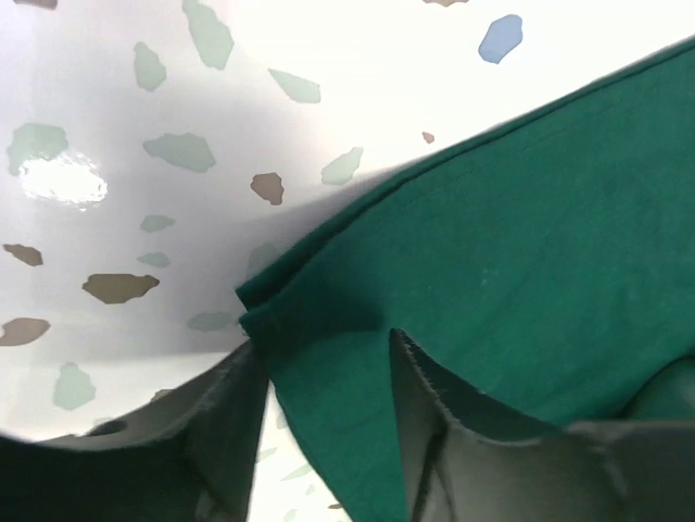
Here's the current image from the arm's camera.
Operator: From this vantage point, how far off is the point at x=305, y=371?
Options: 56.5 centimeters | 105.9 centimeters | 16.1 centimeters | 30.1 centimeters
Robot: 16.1 centimeters
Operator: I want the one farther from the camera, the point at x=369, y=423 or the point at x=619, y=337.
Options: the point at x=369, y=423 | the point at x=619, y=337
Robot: the point at x=619, y=337
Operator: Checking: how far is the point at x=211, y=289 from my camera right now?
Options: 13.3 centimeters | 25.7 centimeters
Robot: 13.3 centimeters
